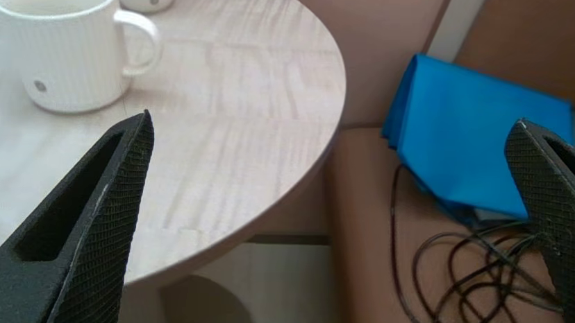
[INFO] farther target (pixel (485, 187), the mug at (64, 42)): pixel (485, 187)
[INFO] pixel (276, 109)/pixel (491, 299) closer to camera: pixel (276, 109)
[INFO] excess range of pixel (407, 297) relative to pixel (325, 107) (inches): 7.6
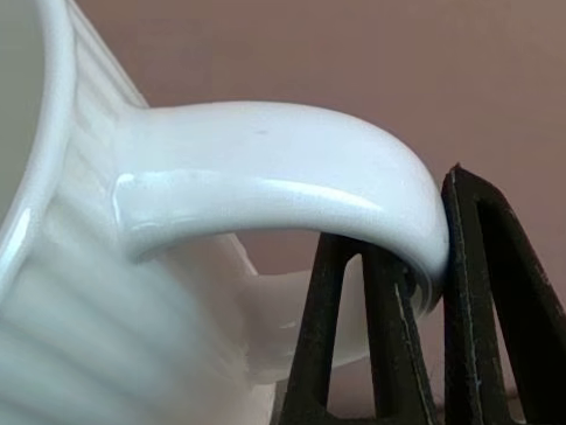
[INFO] farther target (pixel (490, 18), pixel (126, 36)): pixel (126, 36)
[INFO] pixel (396, 60)/pixel (539, 218) closer to camera: pixel (396, 60)
